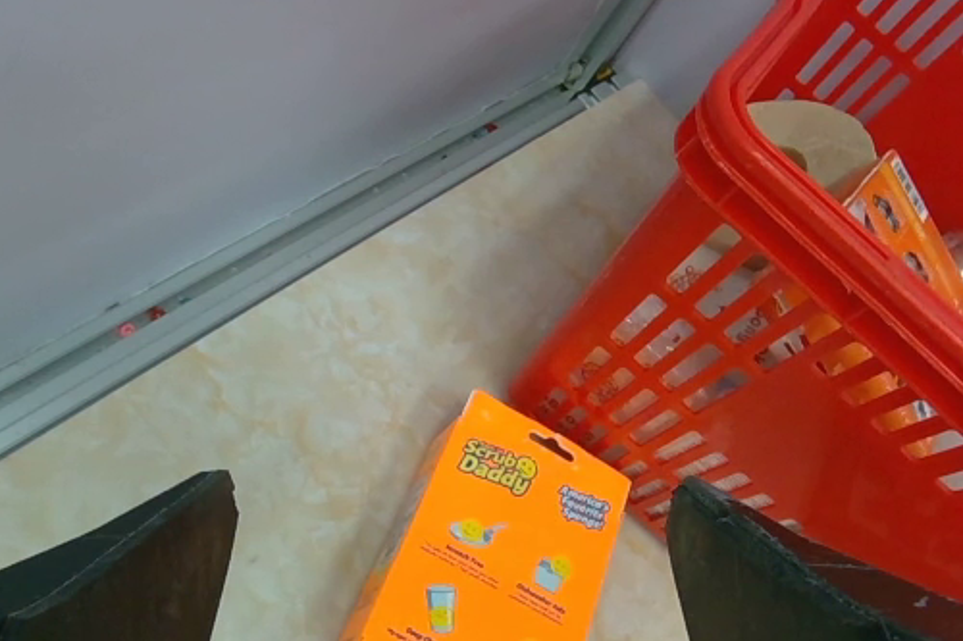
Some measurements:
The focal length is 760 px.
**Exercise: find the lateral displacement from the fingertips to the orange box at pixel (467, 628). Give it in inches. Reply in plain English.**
0.4 inches to the right, more or less.

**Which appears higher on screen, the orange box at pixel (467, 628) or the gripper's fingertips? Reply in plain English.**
In the picture, the gripper's fingertips appear higher than the orange box at pixel (467, 628).

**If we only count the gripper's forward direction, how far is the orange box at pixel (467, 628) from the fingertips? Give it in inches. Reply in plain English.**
Still 2.3 inches.

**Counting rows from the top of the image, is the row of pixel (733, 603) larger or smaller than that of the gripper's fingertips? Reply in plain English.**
The row number is larger for pixel (733, 603).

